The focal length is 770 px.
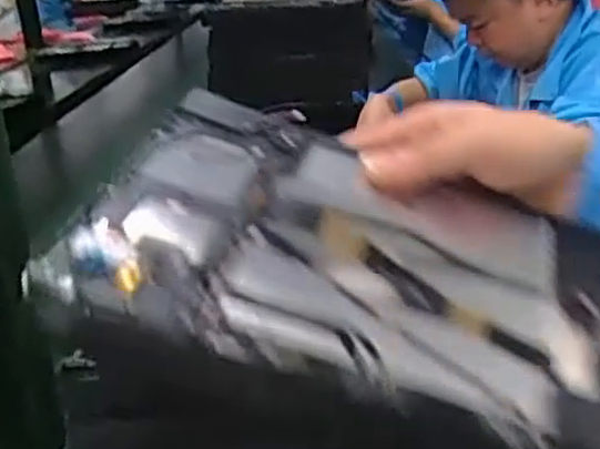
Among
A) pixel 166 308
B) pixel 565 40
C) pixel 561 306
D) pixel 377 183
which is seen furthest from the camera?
pixel 565 40

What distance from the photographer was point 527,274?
357 millimetres

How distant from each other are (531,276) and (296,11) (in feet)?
3.028

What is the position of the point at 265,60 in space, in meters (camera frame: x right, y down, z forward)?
(-0.057, -0.278, 1.318)

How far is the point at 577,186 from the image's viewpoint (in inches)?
15.45

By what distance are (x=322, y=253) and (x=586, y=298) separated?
0.123 meters

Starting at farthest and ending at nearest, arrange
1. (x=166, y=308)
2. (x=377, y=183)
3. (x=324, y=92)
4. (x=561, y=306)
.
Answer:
(x=324, y=92), (x=377, y=183), (x=561, y=306), (x=166, y=308)

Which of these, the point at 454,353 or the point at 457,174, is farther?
the point at 457,174

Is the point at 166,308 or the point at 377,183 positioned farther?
the point at 377,183

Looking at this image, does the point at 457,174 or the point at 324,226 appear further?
the point at 457,174

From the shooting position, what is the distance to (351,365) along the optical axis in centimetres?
29.7

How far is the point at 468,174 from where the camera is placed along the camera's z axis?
387 mm

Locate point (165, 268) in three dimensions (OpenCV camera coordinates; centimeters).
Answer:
(-4.9, 1.6, 31.3)

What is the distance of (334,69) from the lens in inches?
52.22

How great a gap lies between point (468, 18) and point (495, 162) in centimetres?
58.3

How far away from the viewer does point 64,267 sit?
0.310 meters

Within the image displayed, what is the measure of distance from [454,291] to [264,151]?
115 millimetres

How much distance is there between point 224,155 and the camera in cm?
38.0

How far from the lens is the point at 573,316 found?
337 mm

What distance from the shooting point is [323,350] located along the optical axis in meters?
0.301

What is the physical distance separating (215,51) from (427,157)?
0.985 m

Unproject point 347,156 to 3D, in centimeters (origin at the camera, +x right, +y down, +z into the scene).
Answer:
(2.5, -3.5, 39.9)
